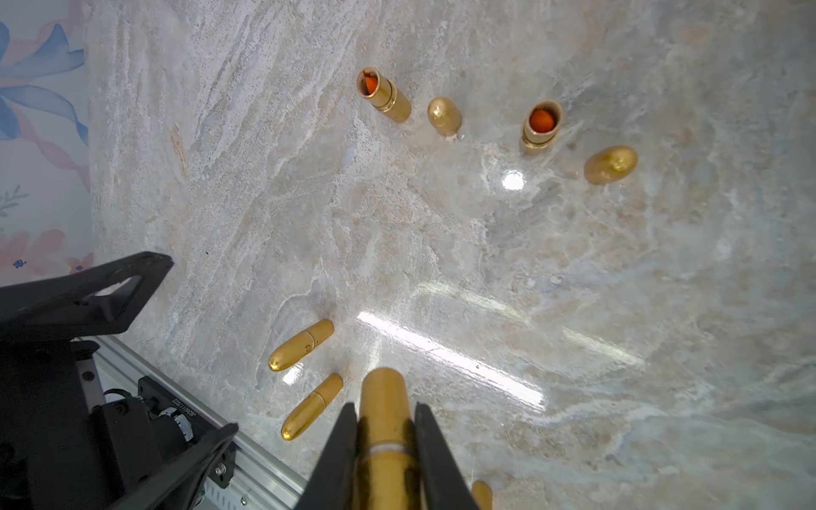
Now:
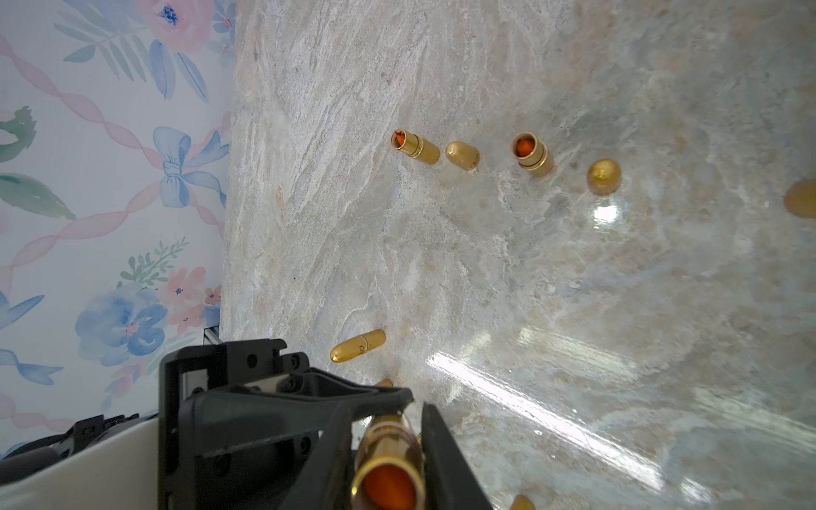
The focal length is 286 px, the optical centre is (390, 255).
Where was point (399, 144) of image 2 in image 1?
[368, 91]
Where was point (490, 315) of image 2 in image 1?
[460, 308]
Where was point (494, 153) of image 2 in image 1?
[480, 119]
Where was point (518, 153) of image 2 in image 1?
[533, 126]
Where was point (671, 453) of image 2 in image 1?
[624, 438]
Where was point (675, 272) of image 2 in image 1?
[656, 273]
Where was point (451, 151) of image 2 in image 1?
[437, 110]
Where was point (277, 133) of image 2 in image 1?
[167, 45]
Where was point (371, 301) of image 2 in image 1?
[315, 286]
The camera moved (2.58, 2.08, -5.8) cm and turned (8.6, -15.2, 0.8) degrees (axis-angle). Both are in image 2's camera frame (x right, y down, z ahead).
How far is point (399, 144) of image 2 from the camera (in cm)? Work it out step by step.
In image 1: (368, 91)
Lens distortion: small, but non-square pixels can throw off triangulation
Depth by eye: about 24.8 cm
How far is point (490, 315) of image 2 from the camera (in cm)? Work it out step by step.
In image 1: (460, 308)
Lens distortion: small
Corrected for the turn = (460, 308) rotated by (-8.6, 15.2, -0.8) degrees = (555, 361)
Disparity in x = 555 - 490 = 65 px
Pixels from centre = 555 - 390 = 165 px
Depth = (focal length * move right - pixels from centre * move ahead) / disparity = (286 * 2.58 - 165 * (-5.8)) / 65 = (737.88 - (-957)) / 65 = 1694.88 / 65 = 26.1 cm
